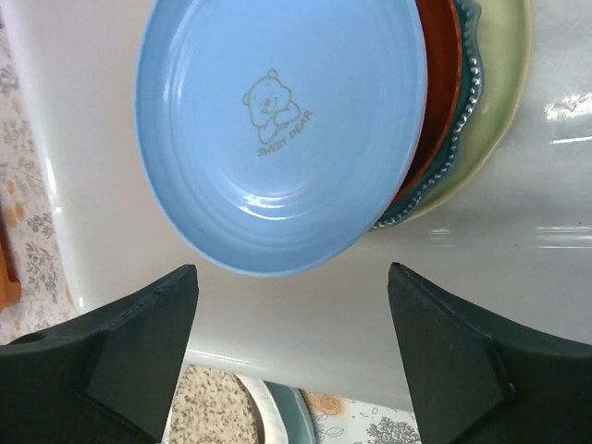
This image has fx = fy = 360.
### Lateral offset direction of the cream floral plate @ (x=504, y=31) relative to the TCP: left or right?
Right.

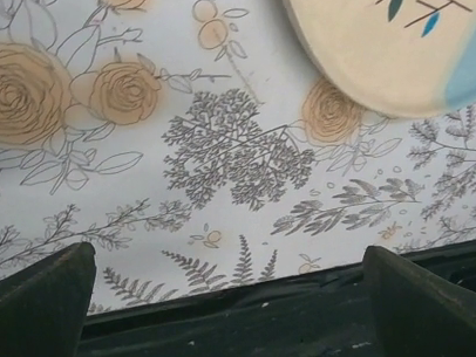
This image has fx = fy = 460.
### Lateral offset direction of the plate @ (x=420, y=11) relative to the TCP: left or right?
Right.

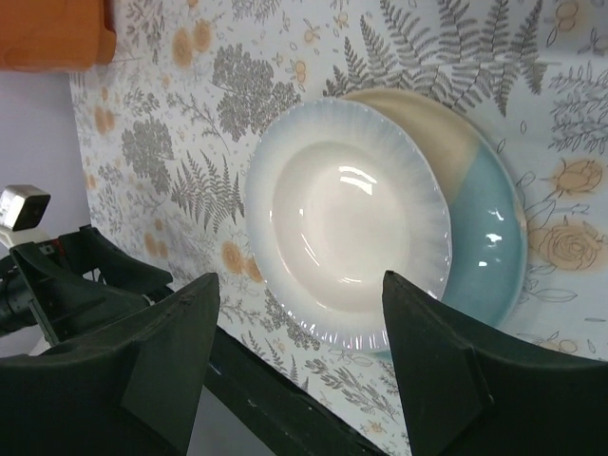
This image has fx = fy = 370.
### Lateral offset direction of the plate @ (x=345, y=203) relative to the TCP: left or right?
Right.

